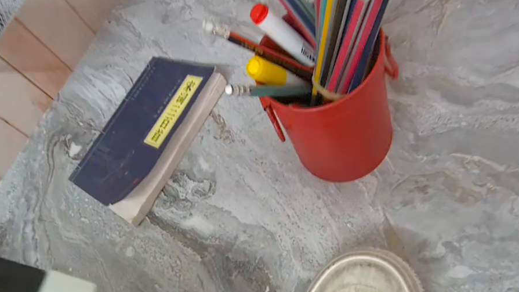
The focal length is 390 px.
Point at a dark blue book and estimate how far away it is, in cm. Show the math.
Position in the image: (137, 135)
Endpoints: (93, 197), (188, 62)
Apparent size = √((188 - 93)² + (197 - 62)²) = 165 px
Physical size ≈ 18.8 cm
Distance = focal length · physical size / apparent size = 390 · 18.8 / 165 = 44.4 cm
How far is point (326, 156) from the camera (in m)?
0.327
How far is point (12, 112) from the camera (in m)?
0.578
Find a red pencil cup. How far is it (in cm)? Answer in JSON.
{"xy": [341, 135], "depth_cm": 29.6}
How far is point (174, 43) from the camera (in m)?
0.542
